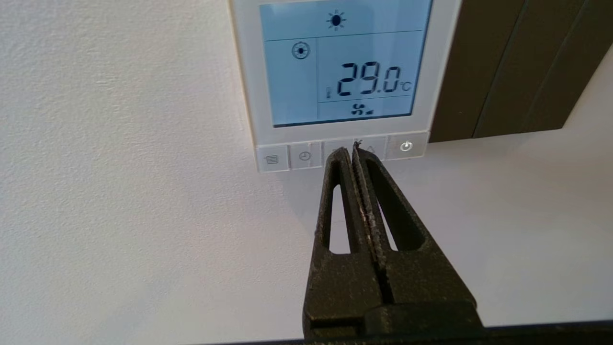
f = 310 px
the control panel at pixel (335,76) camera depth:
129 millimeters.
measured distance the control panel at pixel (335,76) to pixel (199,35):
60 millimeters.
viewer distance to pixel (523,202):
216 millimeters.
pixel (432,51) z distance from camera:
125 millimeters.
pixel (485,88) observed depth:
147 millimeters.
est. distance pixel (523,202) to pixel (432,51):
153 millimeters.
